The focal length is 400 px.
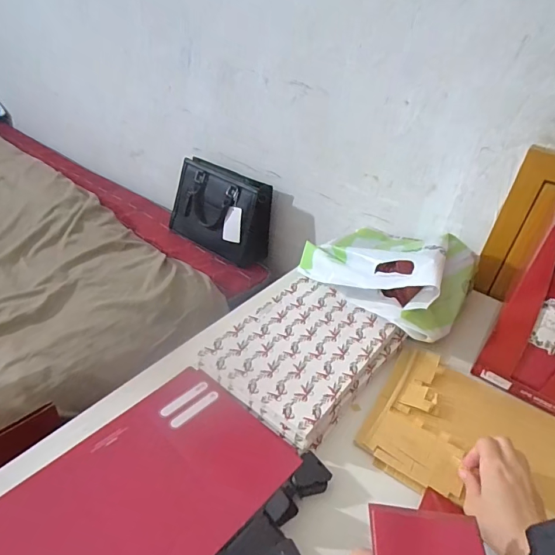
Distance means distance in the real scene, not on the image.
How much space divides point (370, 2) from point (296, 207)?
43.2cm

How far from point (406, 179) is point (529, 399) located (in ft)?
1.438

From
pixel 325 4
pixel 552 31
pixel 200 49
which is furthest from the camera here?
pixel 200 49

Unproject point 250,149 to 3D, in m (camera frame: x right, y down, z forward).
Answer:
(-0.067, -0.314, 0.989)

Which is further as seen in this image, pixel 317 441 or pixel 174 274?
pixel 174 274

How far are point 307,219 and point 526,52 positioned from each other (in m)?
0.516

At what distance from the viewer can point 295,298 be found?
24.54 inches

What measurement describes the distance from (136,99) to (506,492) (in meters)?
1.250

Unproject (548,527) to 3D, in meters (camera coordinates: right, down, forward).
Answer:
(0.199, 0.184, 0.296)

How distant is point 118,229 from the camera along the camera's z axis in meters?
1.000

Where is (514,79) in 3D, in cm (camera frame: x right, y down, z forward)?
(36.6, -30.5, 62.0)

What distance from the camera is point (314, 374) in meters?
0.504

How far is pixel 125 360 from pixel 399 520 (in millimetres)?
525

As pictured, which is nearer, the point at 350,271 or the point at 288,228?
the point at 350,271

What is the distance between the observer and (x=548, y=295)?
0.462 meters

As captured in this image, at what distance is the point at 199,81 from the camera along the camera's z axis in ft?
3.257

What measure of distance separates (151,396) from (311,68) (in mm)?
702

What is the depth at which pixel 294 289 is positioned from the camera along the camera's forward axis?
0.644 metres

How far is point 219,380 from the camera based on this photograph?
50.5cm

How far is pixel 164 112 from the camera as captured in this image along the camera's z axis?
3.604ft

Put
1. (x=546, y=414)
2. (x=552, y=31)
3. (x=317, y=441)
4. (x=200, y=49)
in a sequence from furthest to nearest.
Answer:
1. (x=200, y=49)
2. (x=552, y=31)
3. (x=546, y=414)
4. (x=317, y=441)

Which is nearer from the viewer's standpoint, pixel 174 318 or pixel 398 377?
pixel 398 377

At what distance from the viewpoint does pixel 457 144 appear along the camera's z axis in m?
0.705
